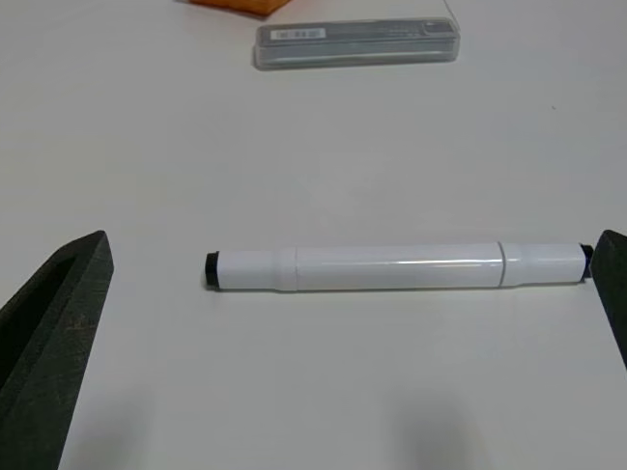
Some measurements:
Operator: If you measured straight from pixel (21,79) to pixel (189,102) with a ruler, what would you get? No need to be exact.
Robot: It comes to 0.13 m.
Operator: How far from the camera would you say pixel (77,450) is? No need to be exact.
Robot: Its depth is about 0.22 m.
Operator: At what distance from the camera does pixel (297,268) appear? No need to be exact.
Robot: Its depth is about 0.27 m.
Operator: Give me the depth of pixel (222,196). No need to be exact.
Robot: Around 0.33 m.
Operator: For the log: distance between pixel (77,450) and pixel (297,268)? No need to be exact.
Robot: They're about 0.11 m apart.
